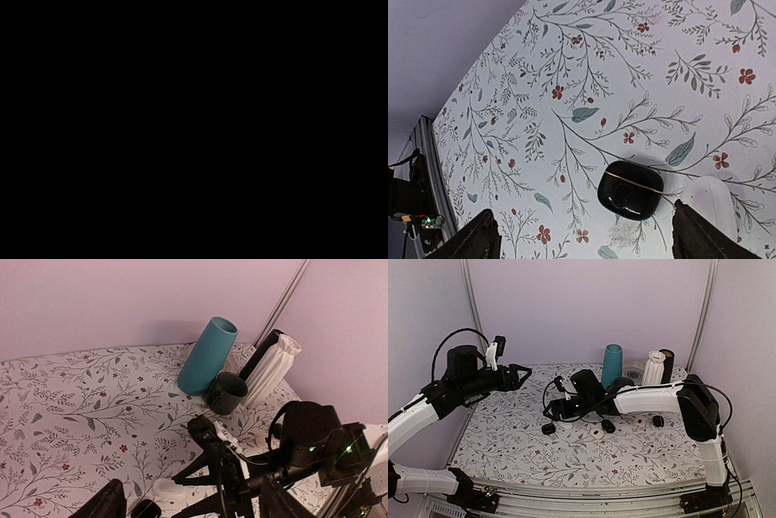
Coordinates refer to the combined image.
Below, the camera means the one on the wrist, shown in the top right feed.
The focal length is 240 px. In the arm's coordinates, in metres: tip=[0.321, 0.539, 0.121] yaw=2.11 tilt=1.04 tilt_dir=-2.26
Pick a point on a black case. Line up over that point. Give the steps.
Black case: at (630, 190)
Going straight down, the gripper lands at: (647, 217)
Offset right in the image ~ -0.010 m
Offset up in the image ~ 0.022 m
Image right, in the arm's axes = (cos(yaw), sin(yaw)) = (cos(2.11), sin(2.11)) = (-0.513, 0.858)
Image up, in the arm's axes = (-sin(yaw), cos(yaw)) = (-0.858, -0.513)
Move = offset right * image right + offset up * image up = -0.010 * (-0.513, 0.858) + 0.022 * (-0.858, -0.513) = (-0.014, -0.020) m
New position = tip + move = (0.321, 0.539) + (-0.014, -0.020) = (0.307, 0.519) m
Length of the move = sqrt((-0.014)**2 + (-0.020)**2) = 0.024 m
Lined up before moving (within 0.02 m)? 0.024 >= 0.02, so no
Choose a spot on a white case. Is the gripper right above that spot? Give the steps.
White case: at (713, 203)
Going straight down, the gripper lands at: (647, 217)
Offset right in the image ~ 0.052 m
Offset up in the image ~ 0.003 m
Image right, in the arm's axes = (cos(yaw), sin(yaw)) = (cos(2.11), sin(2.11)) = (-0.513, 0.858)
Image up, in the arm's axes = (-sin(yaw), cos(yaw)) = (-0.858, -0.513)
Move = offset right * image right + offset up * image up = 0.052 * (-0.513, 0.858) + 0.003 * (-0.858, -0.513) = (-0.029, 0.043) m
New position = tip + move = (0.321, 0.539) + (-0.029, 0.043) = (0.292, 0.582) m
Length of the move = sqrt((-0.029)**2 + 0.043**2) = 0.052 m
Lined up (within 0.02 m)? 0.052 >= 0.02, so no
